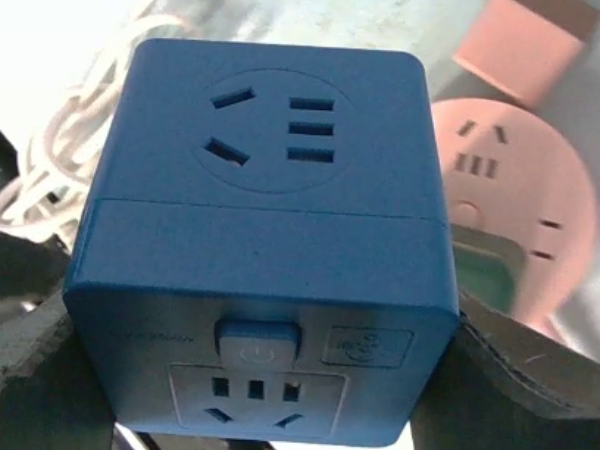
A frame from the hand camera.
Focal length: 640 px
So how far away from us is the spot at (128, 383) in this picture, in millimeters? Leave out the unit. 115
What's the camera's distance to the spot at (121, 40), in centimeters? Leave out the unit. 33.6
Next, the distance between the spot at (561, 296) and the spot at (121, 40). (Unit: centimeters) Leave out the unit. 25.1
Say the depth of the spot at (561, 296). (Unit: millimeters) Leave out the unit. 256
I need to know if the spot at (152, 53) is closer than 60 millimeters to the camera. No
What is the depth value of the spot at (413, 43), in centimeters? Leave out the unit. 29.6
